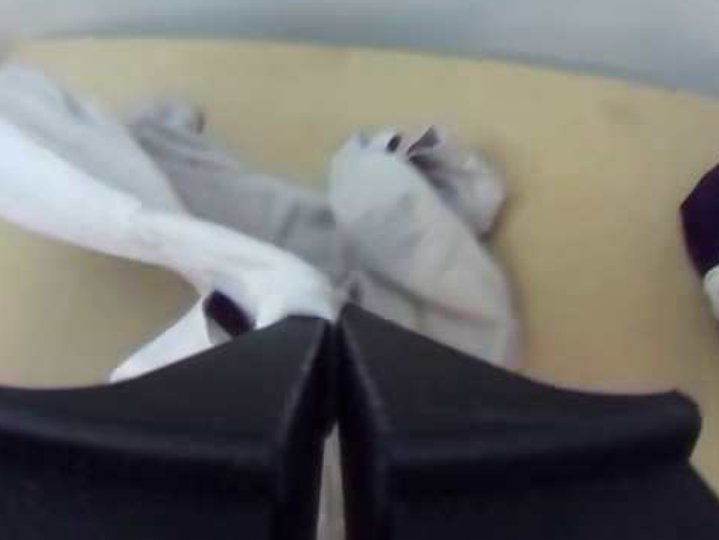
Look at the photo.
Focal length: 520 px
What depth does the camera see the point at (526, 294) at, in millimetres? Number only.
389
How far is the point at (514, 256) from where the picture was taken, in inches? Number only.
15.8
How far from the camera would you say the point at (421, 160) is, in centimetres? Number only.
38.9
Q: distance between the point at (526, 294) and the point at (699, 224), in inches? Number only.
6.1
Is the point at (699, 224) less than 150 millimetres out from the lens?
no
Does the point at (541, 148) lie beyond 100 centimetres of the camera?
no
